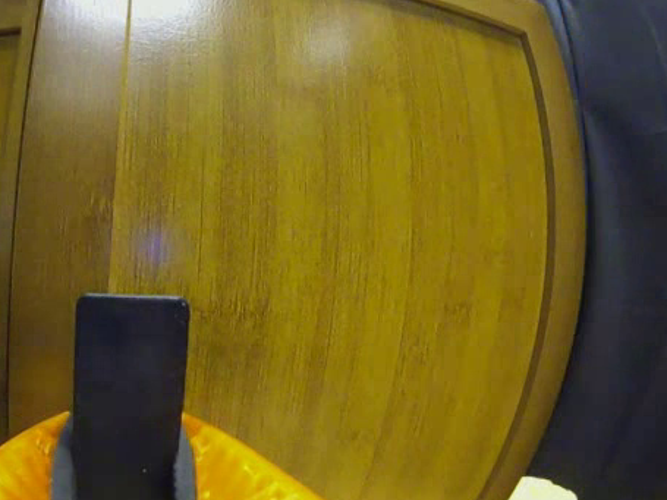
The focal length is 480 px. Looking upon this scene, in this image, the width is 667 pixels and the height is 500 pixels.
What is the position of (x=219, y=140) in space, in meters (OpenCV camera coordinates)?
(-0.040, -0.045, 0.162)

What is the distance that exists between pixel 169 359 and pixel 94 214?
6.6cm

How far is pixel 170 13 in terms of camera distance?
0.149m

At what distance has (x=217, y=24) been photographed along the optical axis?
0.158 meters

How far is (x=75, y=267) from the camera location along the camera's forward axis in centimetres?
14.1

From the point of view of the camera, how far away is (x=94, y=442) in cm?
10.4

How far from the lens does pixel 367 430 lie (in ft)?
0.658

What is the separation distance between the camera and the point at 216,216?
6.44 inches

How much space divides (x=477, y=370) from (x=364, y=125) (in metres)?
0.141

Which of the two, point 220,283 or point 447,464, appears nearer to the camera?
point 220,283

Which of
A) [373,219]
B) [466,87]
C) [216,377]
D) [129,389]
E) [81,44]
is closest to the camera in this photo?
[129,389]

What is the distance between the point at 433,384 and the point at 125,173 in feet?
0.559

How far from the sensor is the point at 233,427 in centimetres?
17.3

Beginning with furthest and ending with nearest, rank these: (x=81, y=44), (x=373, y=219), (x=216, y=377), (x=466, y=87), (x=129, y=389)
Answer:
(x=466, y=87) → (x=373, y=219) → (x=216, y=377) → (x=81, y=44) → (x=129, y=389)

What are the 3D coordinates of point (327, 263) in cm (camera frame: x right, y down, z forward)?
(-0.2, 0.6, 18.4)

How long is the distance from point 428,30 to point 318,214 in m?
0.118

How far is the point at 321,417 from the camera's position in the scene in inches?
7.48

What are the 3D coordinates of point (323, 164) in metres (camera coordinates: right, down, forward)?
(-0.003, -0.037, 0.181)

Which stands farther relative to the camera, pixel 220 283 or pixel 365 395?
pixel 365 395

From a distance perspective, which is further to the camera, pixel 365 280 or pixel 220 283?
pixel 365 280

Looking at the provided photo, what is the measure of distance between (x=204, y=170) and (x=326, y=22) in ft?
0.298

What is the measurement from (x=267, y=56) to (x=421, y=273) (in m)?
0.118

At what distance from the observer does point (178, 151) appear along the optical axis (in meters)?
0.155
